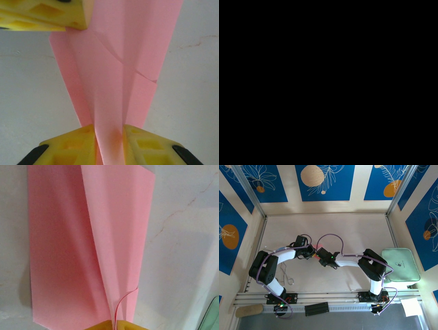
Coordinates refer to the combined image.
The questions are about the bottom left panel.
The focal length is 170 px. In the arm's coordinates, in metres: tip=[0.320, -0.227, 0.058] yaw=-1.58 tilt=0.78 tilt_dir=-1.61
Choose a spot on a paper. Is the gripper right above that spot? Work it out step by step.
Paper: at (103, 228)
Going straight down, the gripper lands at: (78, 299)
Offset right in the image ≈ 0.026 m
Offset up in the image ≈ 0.045 m
Image right, in the arm's axes = (cos(yaw), sin(yaw)) = (cos(-1.58), sin(-1.58)) = (-0.009, -1.000)
Image up, in the arm's axes = (-sin(yaw), cos(yaw)) = (1.000, -0.009)
Move = offset right × image right + offset up × image up = 0.026 × (-0.009, -1.000) + 0.045 × (1.000, -0.009) = (0.045, -0.026) m
New position = tip + move = (0.320, -0.227) + (0.045, -0.026) = (0.365, -0.253) m
Distance to move = √(0.045² + (-0.026)²) = 0.052 m
Lined up (within 0.02 m)? 0.052 ≥ 0.02, so no
